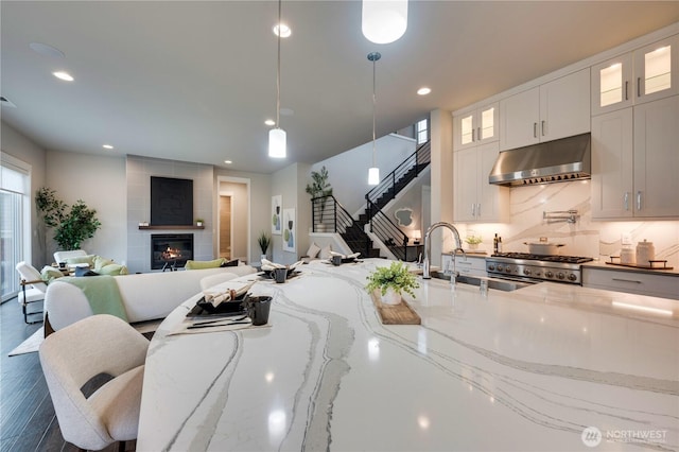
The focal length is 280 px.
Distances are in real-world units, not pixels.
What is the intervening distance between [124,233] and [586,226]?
869cm

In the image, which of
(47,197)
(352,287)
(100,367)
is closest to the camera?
(100,367)

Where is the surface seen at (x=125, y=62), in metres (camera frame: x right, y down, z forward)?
(-2.17, -1.67, 2.80)

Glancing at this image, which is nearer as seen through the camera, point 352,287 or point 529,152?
point 352,287

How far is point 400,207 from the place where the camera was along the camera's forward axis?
7758mm

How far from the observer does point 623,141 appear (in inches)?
103

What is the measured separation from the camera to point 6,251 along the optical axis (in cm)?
461

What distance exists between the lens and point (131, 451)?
4.80 feet

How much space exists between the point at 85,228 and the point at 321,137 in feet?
18.4

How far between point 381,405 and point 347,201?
7.74m

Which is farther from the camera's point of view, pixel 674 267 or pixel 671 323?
pixel 674 267

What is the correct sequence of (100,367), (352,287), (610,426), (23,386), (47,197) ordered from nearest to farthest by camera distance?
(610,426) → (100,367) → (352,287) → (23,386) → (47,197)

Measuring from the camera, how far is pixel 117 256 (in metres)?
6.60

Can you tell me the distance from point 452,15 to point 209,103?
3063 millimetres

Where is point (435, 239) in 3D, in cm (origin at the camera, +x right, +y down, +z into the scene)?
(140, 19, 401)

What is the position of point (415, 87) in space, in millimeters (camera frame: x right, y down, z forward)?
(891, -1625, 3240)

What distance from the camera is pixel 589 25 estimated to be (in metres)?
2.30

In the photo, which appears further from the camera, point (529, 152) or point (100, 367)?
point (529, 152)

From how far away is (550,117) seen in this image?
3.06m

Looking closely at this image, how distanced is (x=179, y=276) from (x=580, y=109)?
4350 mm

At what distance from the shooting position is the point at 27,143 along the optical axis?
16.7ft

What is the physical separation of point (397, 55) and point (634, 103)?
2221 mm

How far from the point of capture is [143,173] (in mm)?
6621
